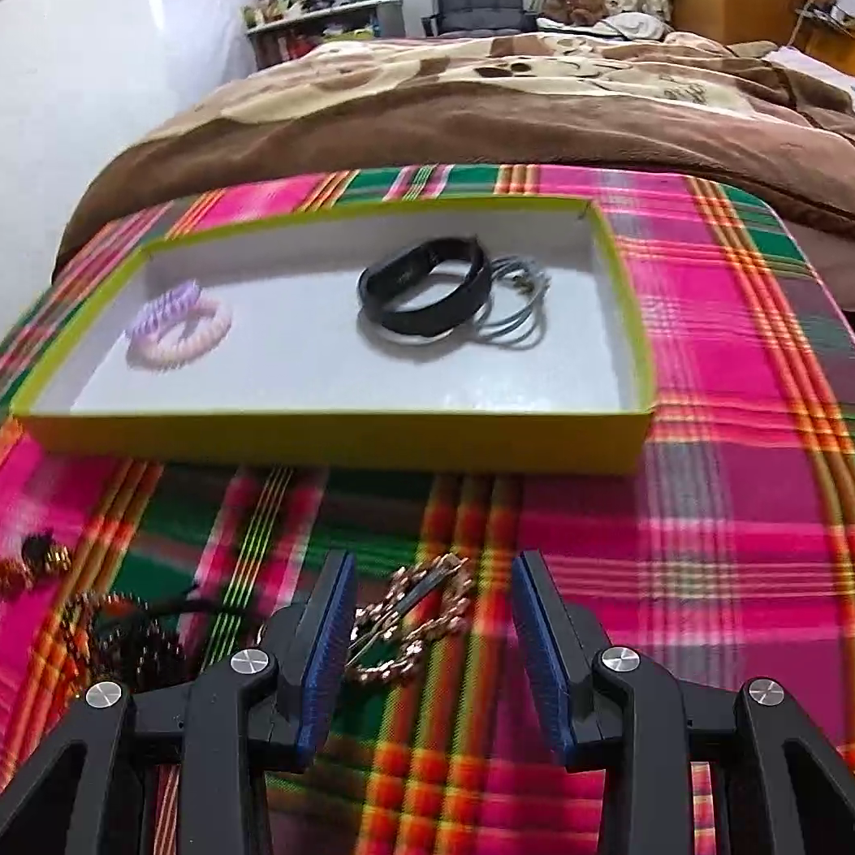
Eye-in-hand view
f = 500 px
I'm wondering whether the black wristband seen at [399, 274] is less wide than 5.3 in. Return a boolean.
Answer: True
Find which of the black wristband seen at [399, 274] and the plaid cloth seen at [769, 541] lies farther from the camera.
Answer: The black wristband
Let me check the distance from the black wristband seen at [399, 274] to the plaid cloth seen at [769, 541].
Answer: 7.7 in
